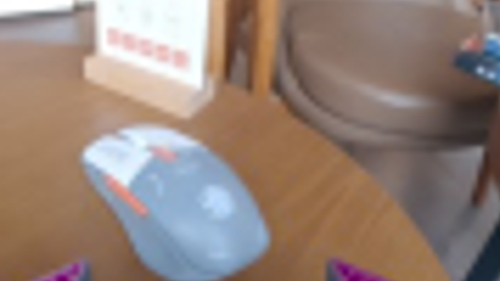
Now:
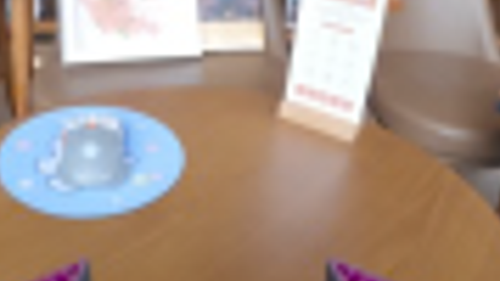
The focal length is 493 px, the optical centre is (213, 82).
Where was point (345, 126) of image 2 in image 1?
[179, 92]
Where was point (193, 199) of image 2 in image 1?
out of view
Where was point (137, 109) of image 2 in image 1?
out of view
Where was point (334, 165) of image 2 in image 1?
hidden
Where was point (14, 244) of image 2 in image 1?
out of view
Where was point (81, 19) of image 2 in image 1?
out of view
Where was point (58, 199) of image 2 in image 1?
out of view
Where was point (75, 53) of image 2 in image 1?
out of view
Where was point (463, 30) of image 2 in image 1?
out of view
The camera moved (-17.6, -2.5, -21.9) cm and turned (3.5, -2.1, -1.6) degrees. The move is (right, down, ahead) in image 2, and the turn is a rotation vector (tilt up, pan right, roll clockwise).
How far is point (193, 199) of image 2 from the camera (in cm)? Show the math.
In image 1: out of view, so can't triangulate
Estimated depth ~ 46.9 cm
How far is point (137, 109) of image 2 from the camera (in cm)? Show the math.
In image 1: out of view, so can't triangulate
Estimated depth ~ 61.6 cm
